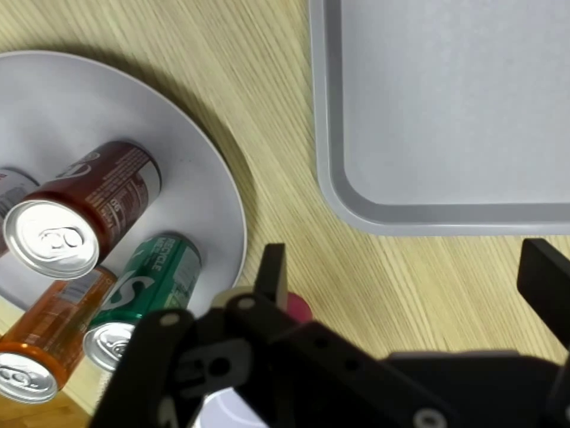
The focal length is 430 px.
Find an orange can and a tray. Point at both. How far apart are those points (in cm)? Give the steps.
Orange can: at (34, 358), depth ≈ 30.8 cm
Tray: at (506, 125), depth ≈ 31.1 cm
Difference across the image ≈ 37.5 cm
Depth difference = 31.1 - 30.8 = 0.3 cm
Distance = √(difference across the image² + depth difference²) = √(37.5² + 0.3²) = 37.5 cm
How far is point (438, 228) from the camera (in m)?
0.339
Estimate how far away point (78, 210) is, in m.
0.247
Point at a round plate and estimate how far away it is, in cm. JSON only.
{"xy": [34, 104], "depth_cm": 32.2}
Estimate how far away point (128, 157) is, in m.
0.311
